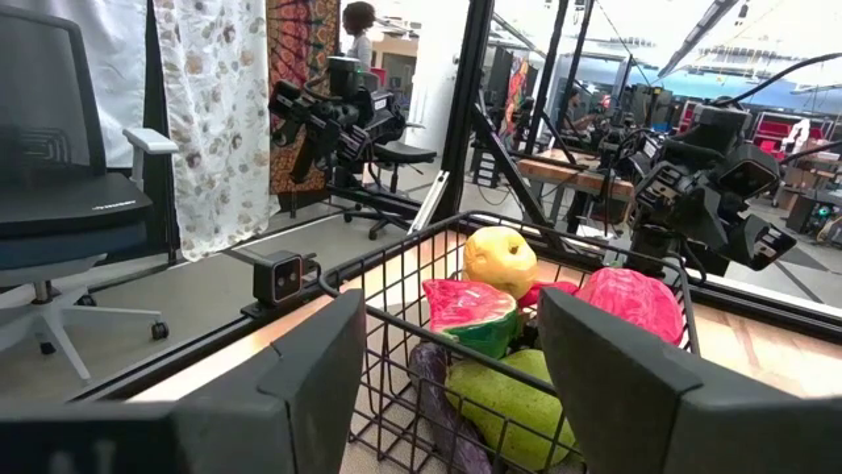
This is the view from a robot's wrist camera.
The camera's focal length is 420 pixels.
What distance is the green pear located at <517, 403> from the robot's fingertips? Answer: ~0.196 m.
